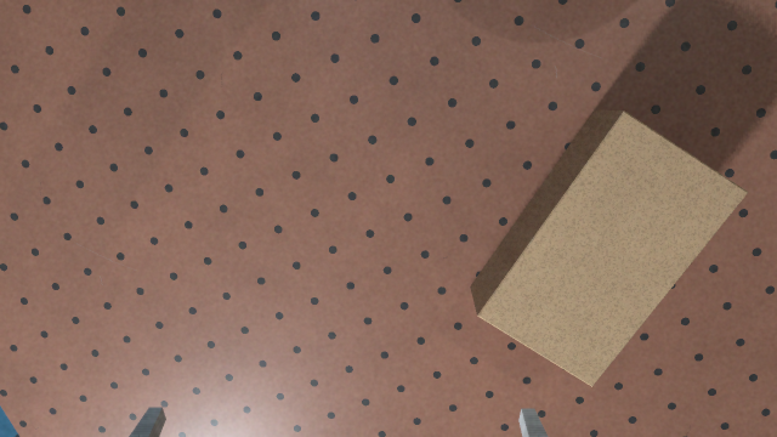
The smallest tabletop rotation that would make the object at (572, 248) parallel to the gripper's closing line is 58 deg.
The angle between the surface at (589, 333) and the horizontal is 0 deg.
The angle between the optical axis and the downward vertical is 13 deg.
